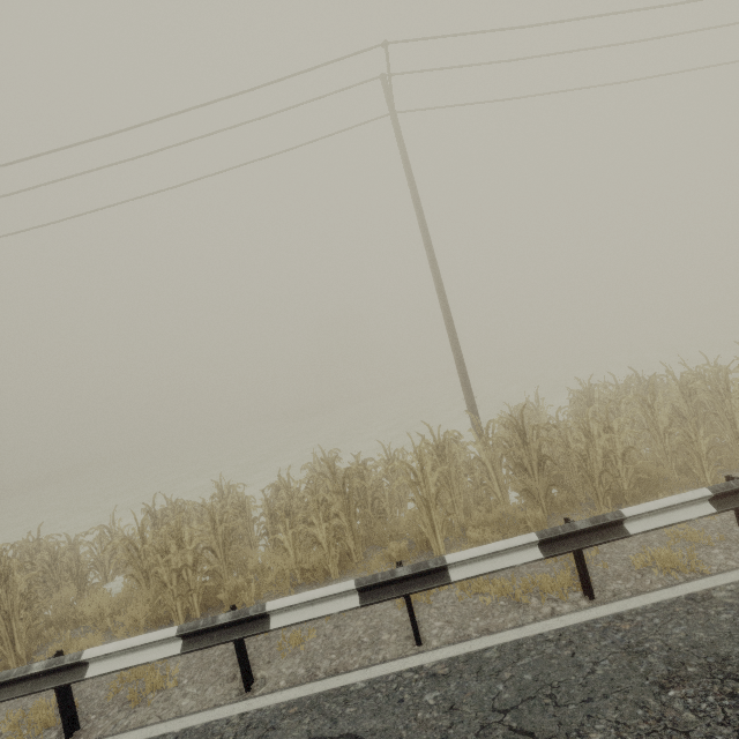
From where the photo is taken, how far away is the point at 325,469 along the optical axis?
10492 millimetres

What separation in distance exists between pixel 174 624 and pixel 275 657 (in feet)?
7.94

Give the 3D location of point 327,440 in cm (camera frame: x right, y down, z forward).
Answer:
(-330, 556, 2891)

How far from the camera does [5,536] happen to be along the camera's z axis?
2272 centimetres

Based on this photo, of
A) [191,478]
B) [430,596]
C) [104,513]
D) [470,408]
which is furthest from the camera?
[191,478]

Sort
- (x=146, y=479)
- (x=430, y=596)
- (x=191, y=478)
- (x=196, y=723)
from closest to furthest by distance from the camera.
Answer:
(x=196, y=723) < (x=430, y=596) < (x=191, y=478) < (x=146, y=479)

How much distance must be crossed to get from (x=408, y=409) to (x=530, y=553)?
32724 mm

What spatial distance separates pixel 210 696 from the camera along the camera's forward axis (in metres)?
4.21

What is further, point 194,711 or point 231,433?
point 231,433

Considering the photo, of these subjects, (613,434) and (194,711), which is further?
(613,434)

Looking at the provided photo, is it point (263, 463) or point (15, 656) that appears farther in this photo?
point (263, 463)

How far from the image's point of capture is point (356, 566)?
6.41 m

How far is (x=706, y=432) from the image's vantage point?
23.3 feet

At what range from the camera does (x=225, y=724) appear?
3.62m

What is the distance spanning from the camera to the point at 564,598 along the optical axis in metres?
4.29

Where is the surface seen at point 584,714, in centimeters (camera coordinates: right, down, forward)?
(164, 263, 282)

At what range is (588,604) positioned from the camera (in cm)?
415
